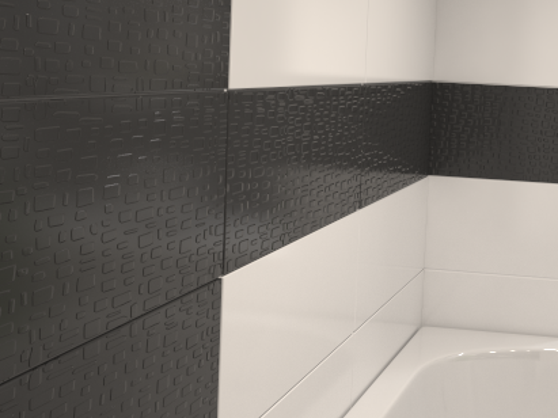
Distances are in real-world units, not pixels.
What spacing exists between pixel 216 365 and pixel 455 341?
65.5 inches

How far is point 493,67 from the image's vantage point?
345 centimetres

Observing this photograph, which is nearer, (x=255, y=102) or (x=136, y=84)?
(x=136, y=84)

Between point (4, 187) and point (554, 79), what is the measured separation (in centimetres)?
246

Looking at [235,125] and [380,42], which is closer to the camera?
[235,125]

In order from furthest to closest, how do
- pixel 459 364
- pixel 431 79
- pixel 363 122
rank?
1. pixel 431 79
2. pixel 459 364
3. pixel 363 122

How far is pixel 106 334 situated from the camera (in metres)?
1.46

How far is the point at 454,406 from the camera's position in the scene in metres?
3.24

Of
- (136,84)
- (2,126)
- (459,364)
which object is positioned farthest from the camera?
(459,364)

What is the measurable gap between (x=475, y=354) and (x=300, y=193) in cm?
126

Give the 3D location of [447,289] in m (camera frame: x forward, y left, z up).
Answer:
(3.56, -0.50, -0.24)

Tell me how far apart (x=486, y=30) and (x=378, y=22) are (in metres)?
0.80

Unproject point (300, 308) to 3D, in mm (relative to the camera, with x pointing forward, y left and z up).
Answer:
(2275, -42, -187)

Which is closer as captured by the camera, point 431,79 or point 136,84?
point 136,84

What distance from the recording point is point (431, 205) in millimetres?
3547

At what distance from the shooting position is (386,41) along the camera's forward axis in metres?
2.84

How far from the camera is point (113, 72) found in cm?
142

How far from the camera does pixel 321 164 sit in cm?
234

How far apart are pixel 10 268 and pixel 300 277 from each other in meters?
1.08

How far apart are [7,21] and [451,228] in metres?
2.48

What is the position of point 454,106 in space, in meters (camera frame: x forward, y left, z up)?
(3.49, -0.51, 0.30)

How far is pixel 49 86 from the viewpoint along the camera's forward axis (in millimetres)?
1277

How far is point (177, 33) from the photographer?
1.59m
